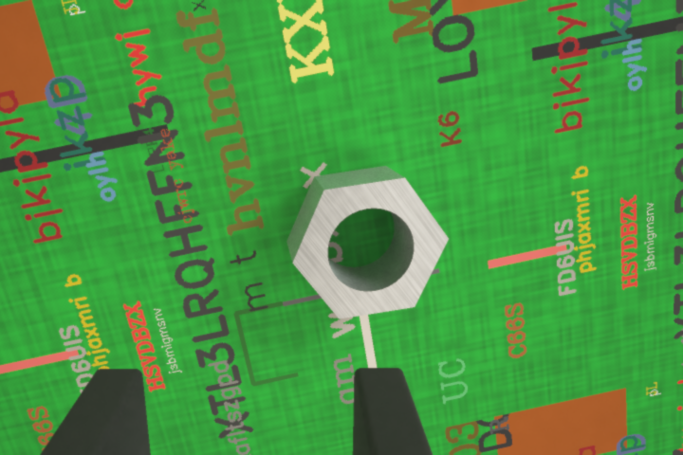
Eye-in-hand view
<question>Along the gripper's pointing direction, would the nut lie beyond a 5 inches advance? Answer yes or no.</question>
<answer>no</answer>
<question>Please state the horizontal and vertical adjustment that aligns the gripper's axis with the nut.</question>
<answer>1.4 inches to the right, then 0.3 inches up</answer>
<question>Compute the lateral displacement of the spot at (613,373) from the center of the fingertips.</question>
<answer>4.8 inches to the right</answer>
